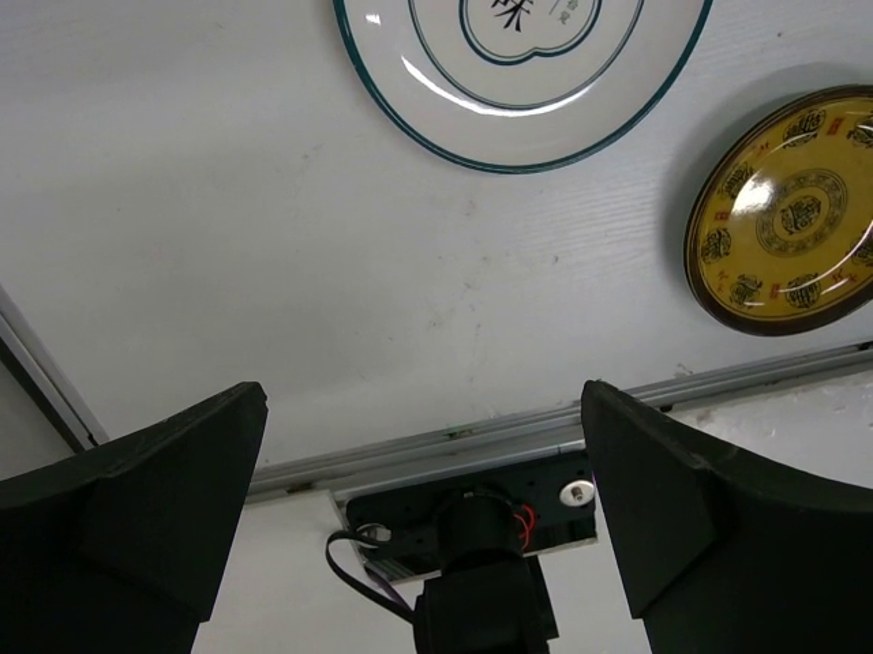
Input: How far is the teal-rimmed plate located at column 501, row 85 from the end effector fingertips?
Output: 0.194m.
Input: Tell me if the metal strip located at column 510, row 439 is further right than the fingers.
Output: Yes.
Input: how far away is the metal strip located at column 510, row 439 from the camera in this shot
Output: 0.406m.
